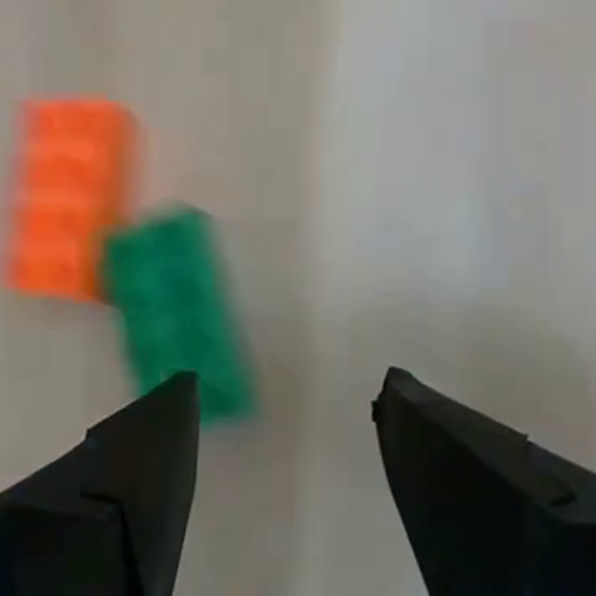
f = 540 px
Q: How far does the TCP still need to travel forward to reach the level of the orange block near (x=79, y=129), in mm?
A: 79
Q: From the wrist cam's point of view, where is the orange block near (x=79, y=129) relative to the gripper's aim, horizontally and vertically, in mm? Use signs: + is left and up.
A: (+61, +45)
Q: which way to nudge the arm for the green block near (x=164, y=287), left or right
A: left
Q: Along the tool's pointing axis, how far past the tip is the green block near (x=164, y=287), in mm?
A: 54
